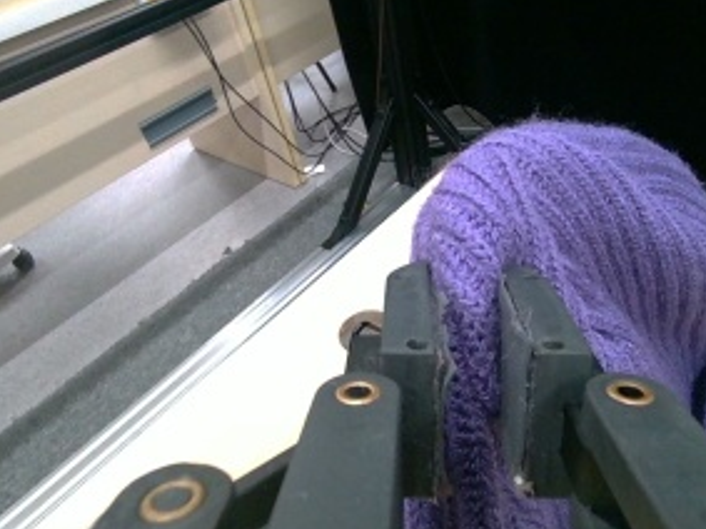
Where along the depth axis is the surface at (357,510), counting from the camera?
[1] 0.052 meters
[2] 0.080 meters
1

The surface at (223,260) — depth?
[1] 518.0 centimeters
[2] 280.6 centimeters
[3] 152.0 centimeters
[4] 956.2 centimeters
3

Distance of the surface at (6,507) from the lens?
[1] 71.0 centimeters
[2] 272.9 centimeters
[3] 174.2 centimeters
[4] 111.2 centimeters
4

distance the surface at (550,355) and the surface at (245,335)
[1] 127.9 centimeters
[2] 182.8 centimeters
1

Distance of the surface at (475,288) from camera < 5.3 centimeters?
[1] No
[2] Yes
1

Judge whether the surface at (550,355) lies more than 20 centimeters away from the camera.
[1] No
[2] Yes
1

